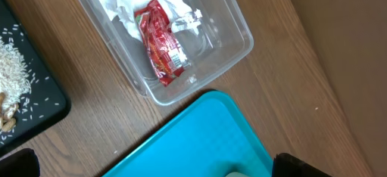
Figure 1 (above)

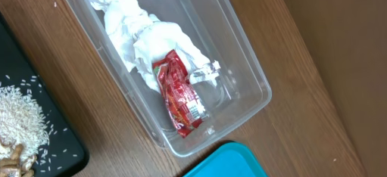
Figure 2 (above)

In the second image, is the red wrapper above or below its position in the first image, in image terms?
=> below
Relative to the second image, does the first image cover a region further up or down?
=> down
